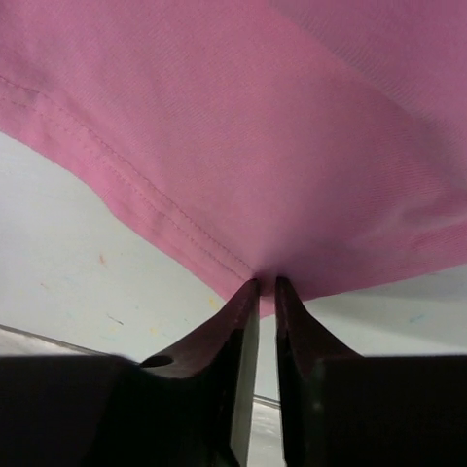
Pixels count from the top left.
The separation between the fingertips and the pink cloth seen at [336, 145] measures 6.9 centimetres.
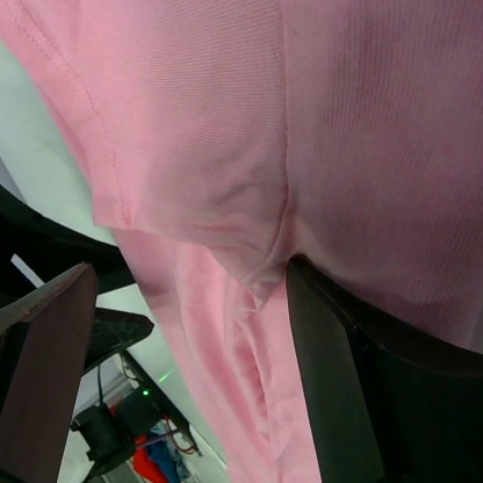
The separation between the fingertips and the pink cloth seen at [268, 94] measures 6.4 centimetres.
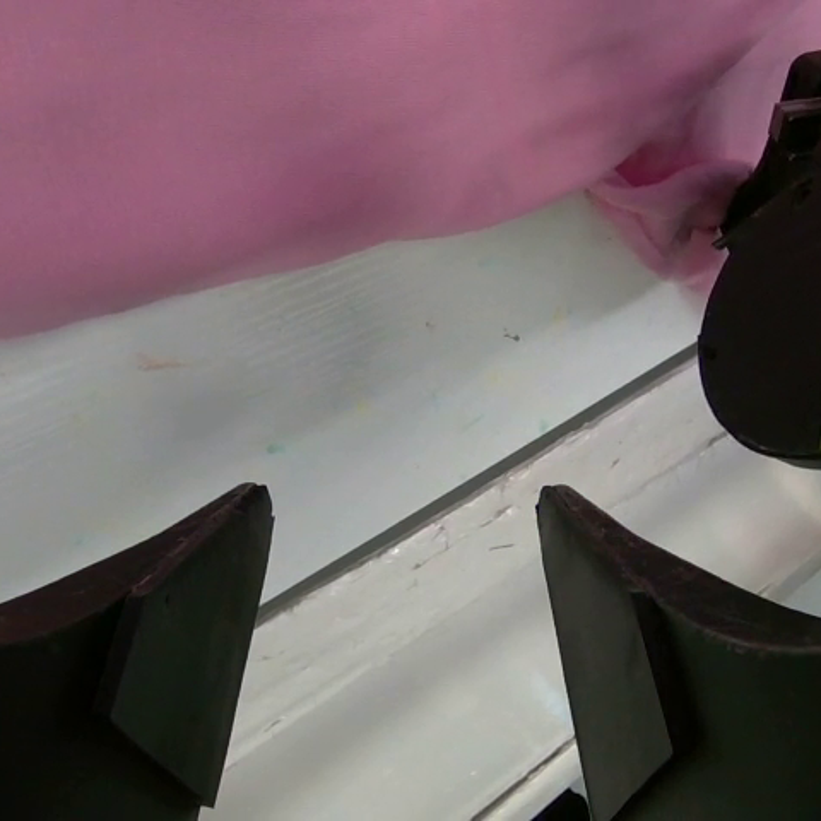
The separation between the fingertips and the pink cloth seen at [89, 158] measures 10.5 centimetres.
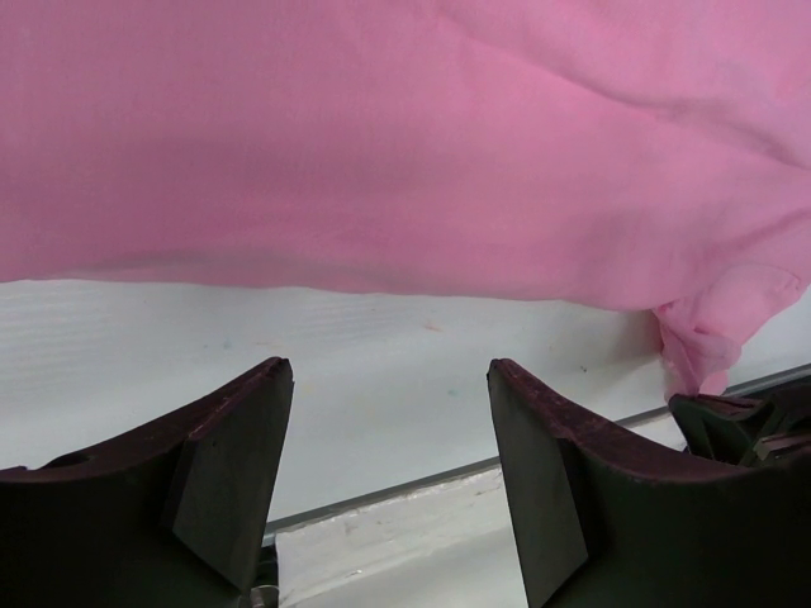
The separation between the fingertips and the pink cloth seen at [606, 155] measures 16.8 centimetres.
